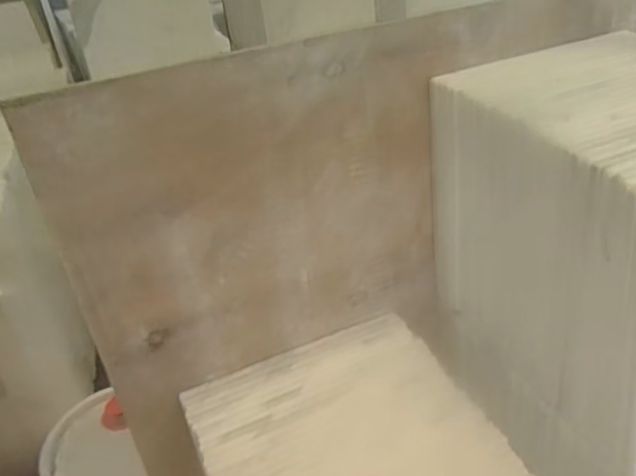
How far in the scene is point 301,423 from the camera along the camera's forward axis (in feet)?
2.17

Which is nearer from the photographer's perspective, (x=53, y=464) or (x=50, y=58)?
(x=53, y=464)

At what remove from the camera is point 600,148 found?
515 millimetres

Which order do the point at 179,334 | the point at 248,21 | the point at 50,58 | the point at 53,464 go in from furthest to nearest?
the point at 50,58 > the point at 248,21 > the point at 53,464 > the point at 179,334

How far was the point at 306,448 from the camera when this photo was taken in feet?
2.08

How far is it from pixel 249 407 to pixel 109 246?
249mm

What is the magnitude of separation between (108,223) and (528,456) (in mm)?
563

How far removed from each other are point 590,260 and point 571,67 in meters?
0.24

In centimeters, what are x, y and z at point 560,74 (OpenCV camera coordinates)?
(26.3, -17.6, 63.0)

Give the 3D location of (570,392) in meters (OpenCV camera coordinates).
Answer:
(0.277, 0.170, 0.622)

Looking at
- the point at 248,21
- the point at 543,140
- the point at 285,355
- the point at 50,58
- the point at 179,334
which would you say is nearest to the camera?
the point at 543,140

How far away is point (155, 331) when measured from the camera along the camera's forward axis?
0.66 meters

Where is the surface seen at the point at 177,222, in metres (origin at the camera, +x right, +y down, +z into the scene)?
(-0.152, -0.017, 0.625)

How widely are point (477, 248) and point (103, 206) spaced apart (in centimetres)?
42.6

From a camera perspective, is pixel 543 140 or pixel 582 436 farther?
pixel 582 436

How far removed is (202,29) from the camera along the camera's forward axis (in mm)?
1392

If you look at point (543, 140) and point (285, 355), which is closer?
point (543, 140)

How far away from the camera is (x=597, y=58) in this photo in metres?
0.67

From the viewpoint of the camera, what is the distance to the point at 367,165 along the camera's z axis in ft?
2.25

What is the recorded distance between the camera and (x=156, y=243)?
624 mm

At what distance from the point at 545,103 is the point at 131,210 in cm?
43.4

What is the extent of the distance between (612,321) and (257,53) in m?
0.43

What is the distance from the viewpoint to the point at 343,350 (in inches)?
29.49
